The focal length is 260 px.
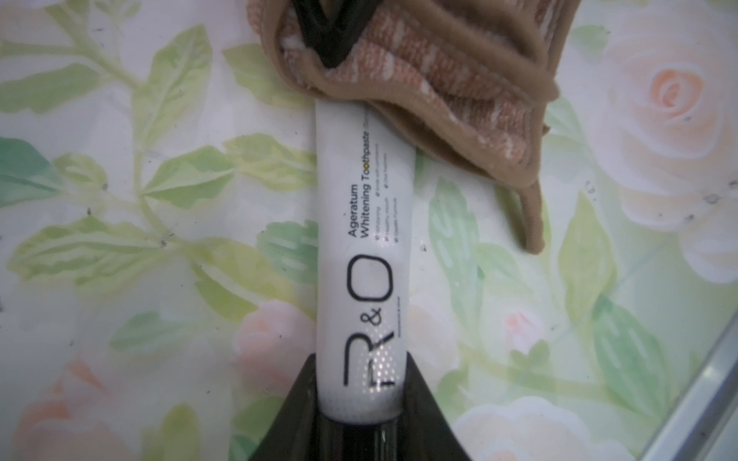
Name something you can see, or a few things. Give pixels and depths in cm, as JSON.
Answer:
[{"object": "cloth", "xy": [438, 80], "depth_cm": 8.5}]

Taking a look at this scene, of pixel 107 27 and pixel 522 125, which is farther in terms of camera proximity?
pixel 107 27

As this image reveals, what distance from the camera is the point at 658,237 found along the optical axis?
0.114m

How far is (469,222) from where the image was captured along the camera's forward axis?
109 millimetres

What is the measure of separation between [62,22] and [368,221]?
161 mm

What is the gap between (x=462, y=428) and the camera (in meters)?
0.097

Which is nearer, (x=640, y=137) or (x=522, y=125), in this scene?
(x=522, y=125)

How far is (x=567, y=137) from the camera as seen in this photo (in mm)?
119

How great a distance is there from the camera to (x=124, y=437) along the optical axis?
92mm

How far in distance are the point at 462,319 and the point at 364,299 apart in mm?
48

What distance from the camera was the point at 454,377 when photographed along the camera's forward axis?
0.100 m

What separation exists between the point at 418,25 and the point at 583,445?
15.3 cm

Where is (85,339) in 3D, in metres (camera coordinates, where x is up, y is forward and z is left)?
(-0.040, 0.096, 0.104)

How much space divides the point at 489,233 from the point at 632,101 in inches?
3.84

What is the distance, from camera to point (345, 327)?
0.076m

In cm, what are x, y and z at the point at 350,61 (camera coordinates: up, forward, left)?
(5.1, 8.5, 0.5)

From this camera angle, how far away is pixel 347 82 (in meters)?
0.086
